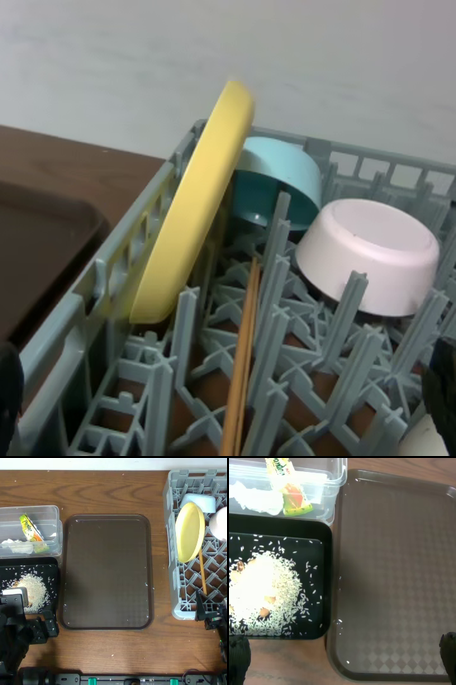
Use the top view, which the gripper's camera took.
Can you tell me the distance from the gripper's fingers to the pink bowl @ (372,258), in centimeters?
Something like 23.7 cm.
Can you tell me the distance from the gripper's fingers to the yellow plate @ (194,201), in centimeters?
Something like 14.1 cm.
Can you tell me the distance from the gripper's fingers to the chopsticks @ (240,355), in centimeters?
Something like 19.3 cm.
